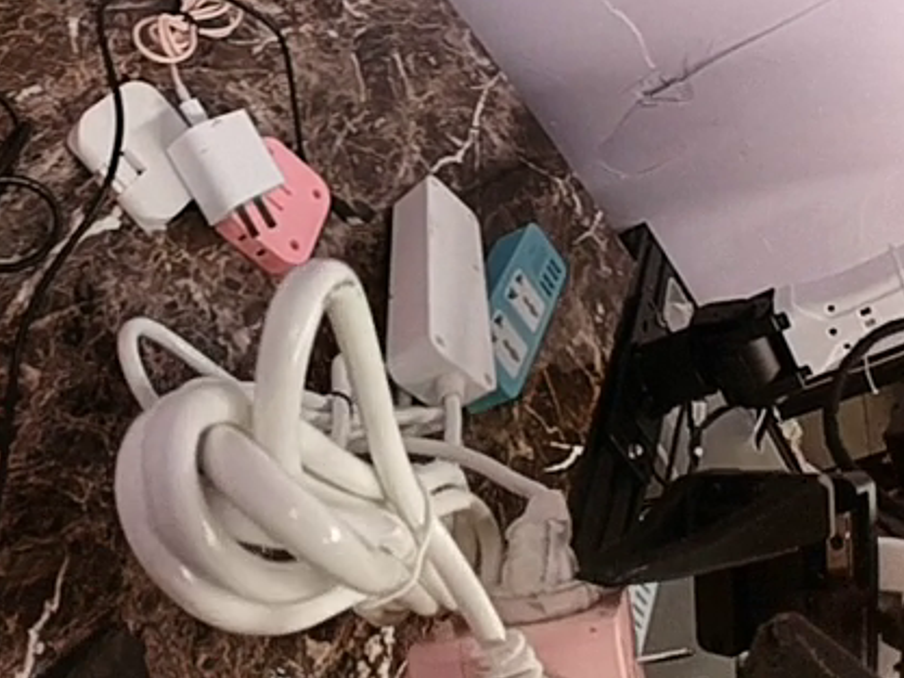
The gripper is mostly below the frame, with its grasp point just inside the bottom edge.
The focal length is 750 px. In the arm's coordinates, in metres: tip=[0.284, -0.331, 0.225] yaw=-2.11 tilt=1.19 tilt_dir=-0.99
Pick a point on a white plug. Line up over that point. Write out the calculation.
White plug: at (441, 351)
Where the gripper would land: (24, 654)
Offset right in the picture ≈ 0.167 m
Offset up in the picture ≈ 0.170 m
Picture right, in the arm's axes = (cos(yaw), sin(yaw)) = (cos(-2.11), sin(-2.11)) = (-0.513, -0.858)
Picture up, in the arm's axes = (-sin(yaw), cos(yaw)) = (0.858, -0.513)
Move = offset right * picture right + offset up * picture up = 0.167 * (-0.513, -0.858) + 0.170 * (0.858, -0.513) = (0.060, -0.230) m
New position = tip + move = (0.284, -0.331) + (0.060, -0.230) = (0.344, -0.561) m
Length of the move = sqrt(0.060^2 + (-0.230)^2) = 0.238 m
Lined up before moving (within 0.02 m)? 0.238 >= 0.02, so no
